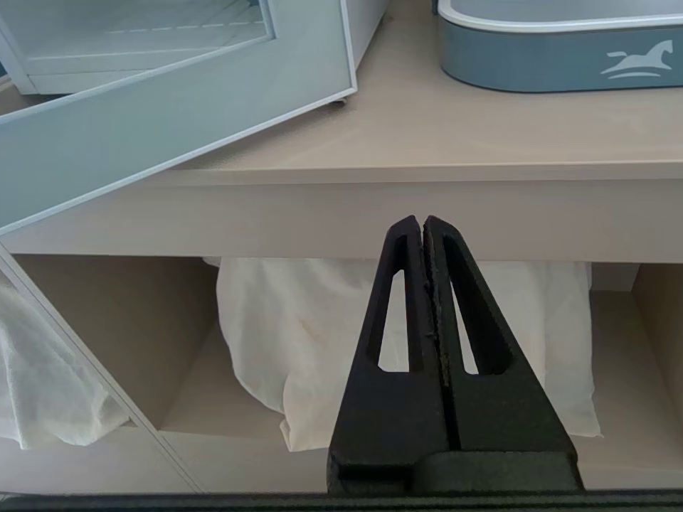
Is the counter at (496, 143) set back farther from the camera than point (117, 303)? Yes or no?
no
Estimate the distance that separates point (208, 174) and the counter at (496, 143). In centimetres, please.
roughly 23.2 cm
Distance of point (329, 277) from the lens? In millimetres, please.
roughly 596 mm
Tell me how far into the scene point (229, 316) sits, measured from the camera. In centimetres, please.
roughly 66.5 cm
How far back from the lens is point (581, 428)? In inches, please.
roughly 25.4 in
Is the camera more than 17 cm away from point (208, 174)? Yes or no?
yes
